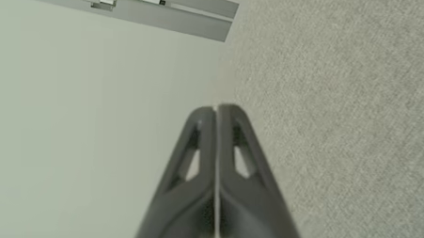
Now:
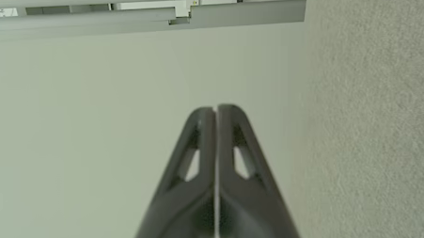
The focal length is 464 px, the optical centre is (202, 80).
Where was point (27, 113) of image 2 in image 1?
out of view
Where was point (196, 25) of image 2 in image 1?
[118, 16]
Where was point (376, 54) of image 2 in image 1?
[288, 81]
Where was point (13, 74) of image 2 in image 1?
out of view
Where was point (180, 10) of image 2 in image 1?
out of view
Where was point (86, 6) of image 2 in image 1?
out of view
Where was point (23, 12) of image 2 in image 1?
out of view
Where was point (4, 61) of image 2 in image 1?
out of view
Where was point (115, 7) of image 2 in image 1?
out of view
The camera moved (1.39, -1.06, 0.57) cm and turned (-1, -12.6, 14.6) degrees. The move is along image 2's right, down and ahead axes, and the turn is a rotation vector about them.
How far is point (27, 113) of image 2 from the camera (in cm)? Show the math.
Match in image 1: out of view, so can't triangulate
Depth by eye: about 82.8 cm
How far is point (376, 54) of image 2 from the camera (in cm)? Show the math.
Match in image 1: (288, 81)
Lens distortion: small
Without the rotation = (288, 81) rotated by (1, 12.6, -14.6) degrees = (395, 36)
Shift in x = 395 - 376 = 19 px
Pixels from centre = 395 - 202 = 193 px
Depth = (focal length * move right - pixels from centre * move ahead) / shift = (464 * 1.39 - 193 * 0.57) / 19 = (644.96 - 110.01) / 19 = 534.95 / 19 = 28.2 cm
